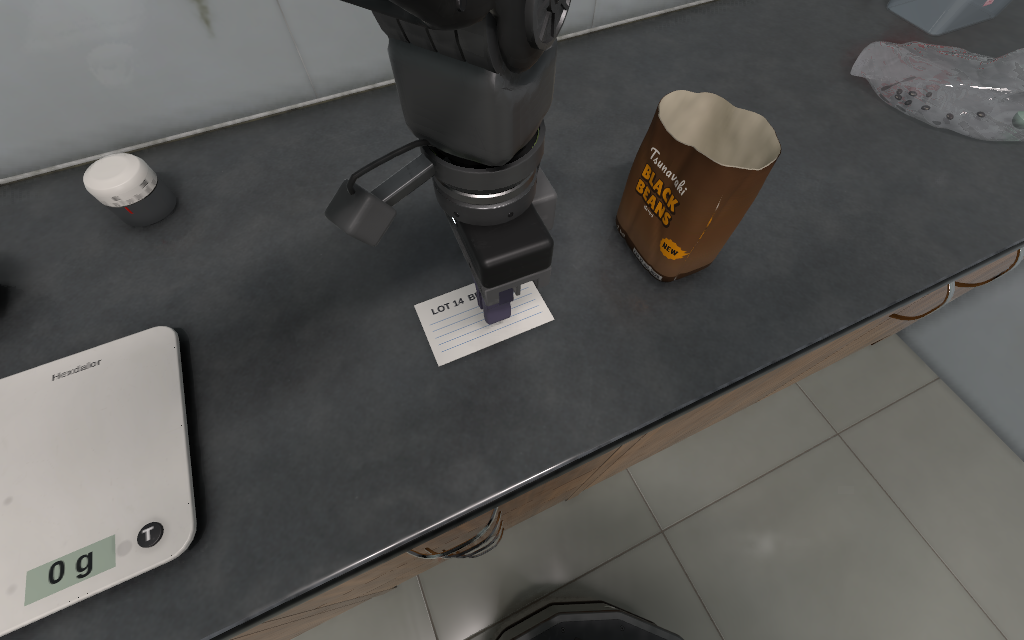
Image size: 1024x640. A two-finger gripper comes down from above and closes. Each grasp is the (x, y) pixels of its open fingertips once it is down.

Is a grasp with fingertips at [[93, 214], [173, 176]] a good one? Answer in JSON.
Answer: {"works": true}

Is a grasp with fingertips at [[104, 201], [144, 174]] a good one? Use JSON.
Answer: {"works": false, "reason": "too_narrow"}

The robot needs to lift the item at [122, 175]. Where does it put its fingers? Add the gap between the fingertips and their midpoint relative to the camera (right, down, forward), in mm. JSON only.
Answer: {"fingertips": [[95, 211], [165, 171]], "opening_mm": 82, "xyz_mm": [-432, -147, 489]}

